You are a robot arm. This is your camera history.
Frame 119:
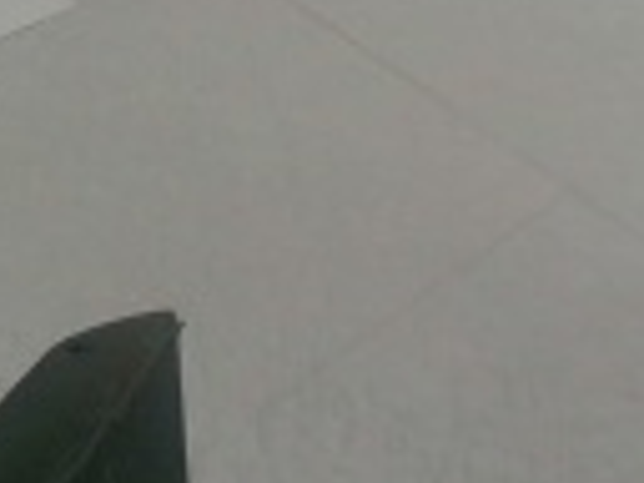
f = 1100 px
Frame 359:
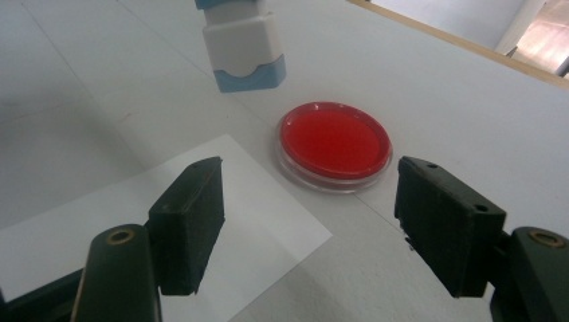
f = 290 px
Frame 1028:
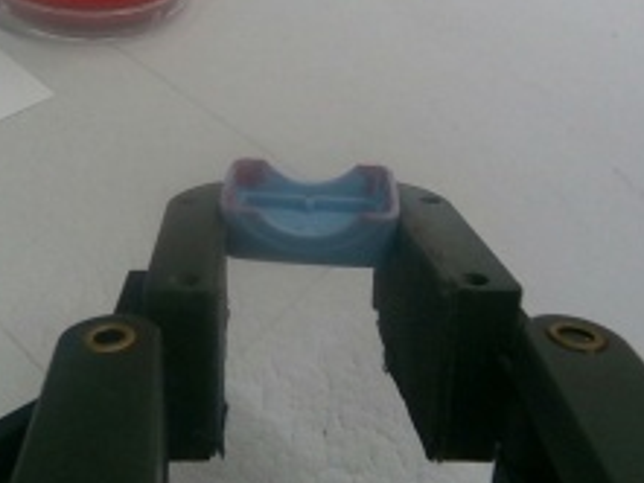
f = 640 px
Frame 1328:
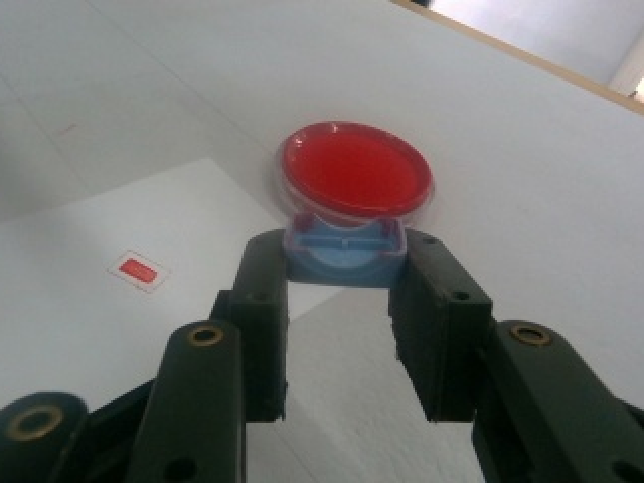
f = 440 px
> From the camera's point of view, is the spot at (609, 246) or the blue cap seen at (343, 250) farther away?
the spot at (609, 246)
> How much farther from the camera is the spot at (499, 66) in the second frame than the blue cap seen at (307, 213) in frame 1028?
25.1 centimetres
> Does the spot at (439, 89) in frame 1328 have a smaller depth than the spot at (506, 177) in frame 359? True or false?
false
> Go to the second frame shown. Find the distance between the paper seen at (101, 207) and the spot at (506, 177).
26.3 centimetres
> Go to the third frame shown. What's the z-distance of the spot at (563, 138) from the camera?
23.1 centimetres
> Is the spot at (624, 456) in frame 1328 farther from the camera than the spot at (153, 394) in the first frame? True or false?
false
